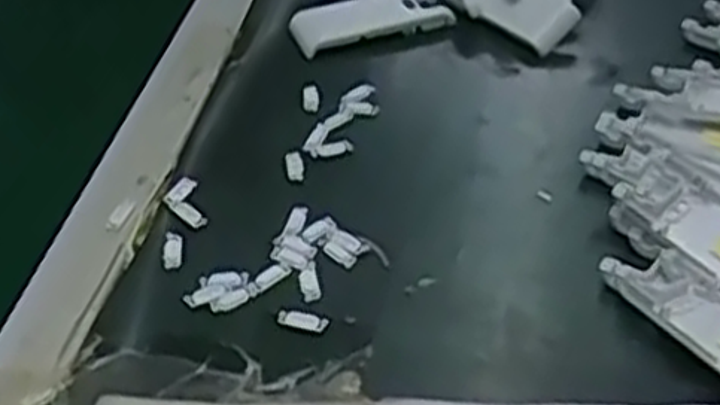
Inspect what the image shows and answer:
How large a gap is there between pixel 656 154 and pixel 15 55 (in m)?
1.035

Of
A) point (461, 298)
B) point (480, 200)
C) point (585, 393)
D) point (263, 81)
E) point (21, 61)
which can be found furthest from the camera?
point (21, 61)

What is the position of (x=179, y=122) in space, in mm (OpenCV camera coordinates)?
(-105, -46, 625)

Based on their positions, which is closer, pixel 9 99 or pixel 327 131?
pixel 327 131

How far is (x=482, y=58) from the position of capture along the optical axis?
2.278 feet

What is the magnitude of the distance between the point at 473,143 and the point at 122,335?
22.6cm

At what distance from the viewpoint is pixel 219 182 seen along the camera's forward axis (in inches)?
23.11

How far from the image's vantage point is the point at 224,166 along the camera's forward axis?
0.595 metres

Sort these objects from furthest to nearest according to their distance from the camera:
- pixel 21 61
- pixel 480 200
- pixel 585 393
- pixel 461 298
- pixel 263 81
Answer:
pixel 21 61 > pixel 263 81 > pixel 480 200 > pixel 461 298 > pixel 585 393

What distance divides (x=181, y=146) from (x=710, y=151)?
0.967 feet

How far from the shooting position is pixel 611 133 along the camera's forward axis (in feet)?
1.968

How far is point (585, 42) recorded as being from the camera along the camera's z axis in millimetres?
709

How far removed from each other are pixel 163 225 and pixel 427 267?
5.49 inches

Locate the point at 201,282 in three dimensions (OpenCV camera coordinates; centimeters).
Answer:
(-7.8, 4.0, 53.4)

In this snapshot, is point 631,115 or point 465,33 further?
point 465,33

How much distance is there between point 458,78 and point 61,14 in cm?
77.0

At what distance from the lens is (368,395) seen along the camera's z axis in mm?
465

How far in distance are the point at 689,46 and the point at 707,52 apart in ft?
0.037

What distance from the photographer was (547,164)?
601 mm

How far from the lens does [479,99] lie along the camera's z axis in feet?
2.148

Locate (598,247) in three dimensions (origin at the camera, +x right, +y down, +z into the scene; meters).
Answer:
(0.123, 0.023, 0.558)

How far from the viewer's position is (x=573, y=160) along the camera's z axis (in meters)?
0.596

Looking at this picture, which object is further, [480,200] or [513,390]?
[480,200]
